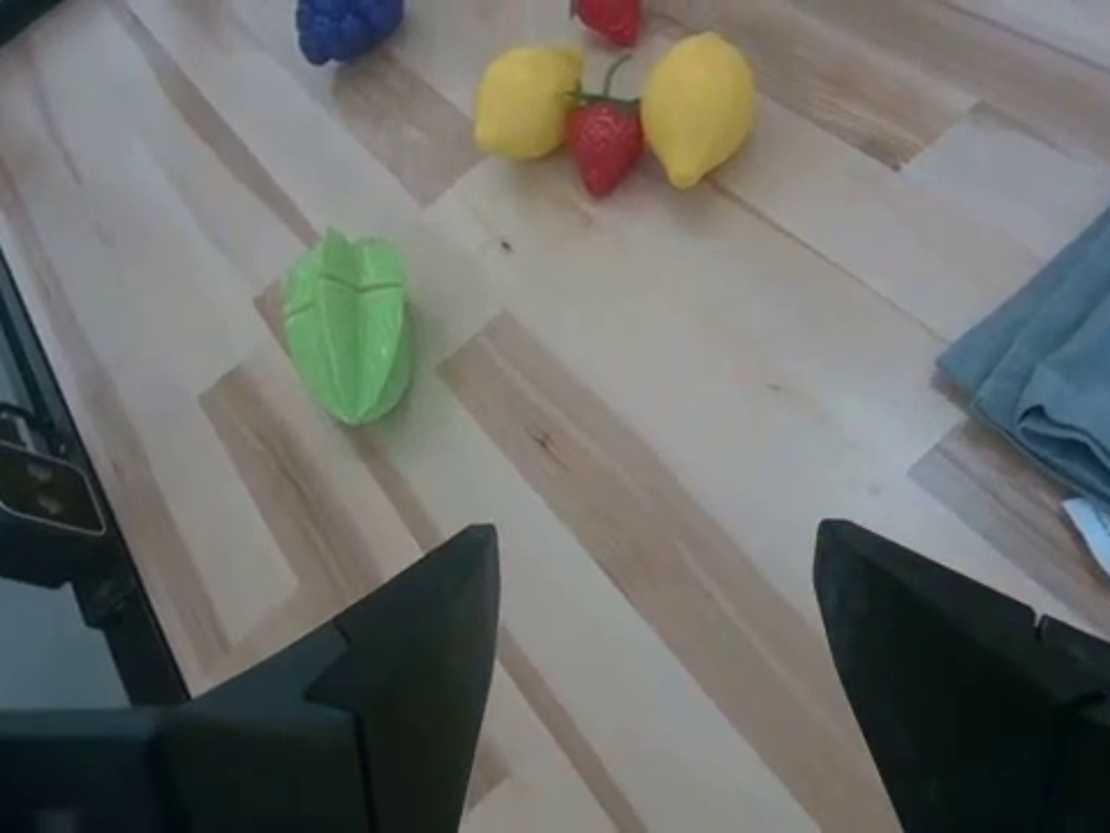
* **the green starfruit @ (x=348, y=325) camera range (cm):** 27.8
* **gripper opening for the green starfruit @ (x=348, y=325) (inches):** 2.0
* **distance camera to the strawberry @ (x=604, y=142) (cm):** 29.4
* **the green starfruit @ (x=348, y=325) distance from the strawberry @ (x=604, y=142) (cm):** 12.1
